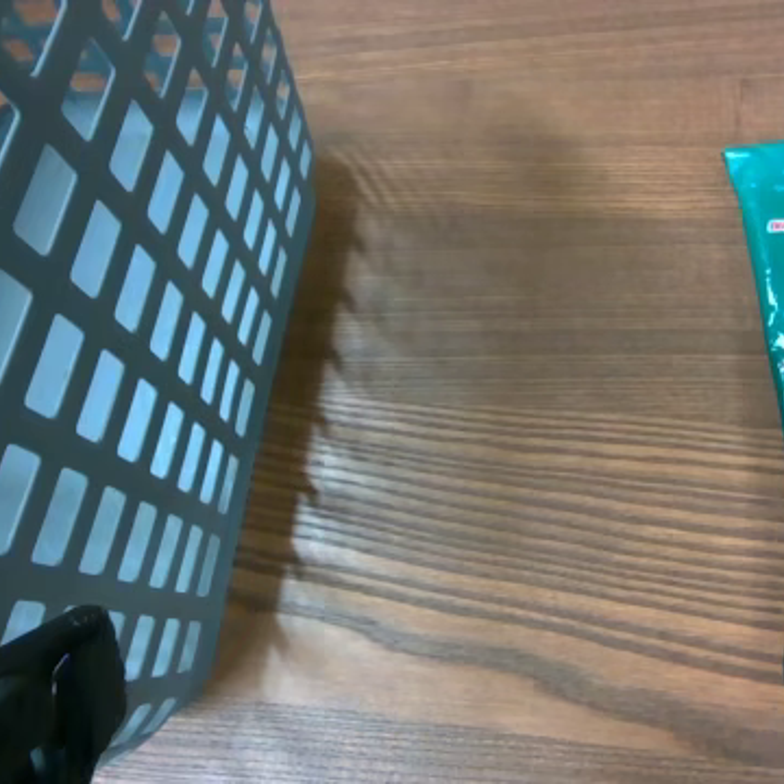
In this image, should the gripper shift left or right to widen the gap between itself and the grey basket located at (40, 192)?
right

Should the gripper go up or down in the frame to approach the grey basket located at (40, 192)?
up

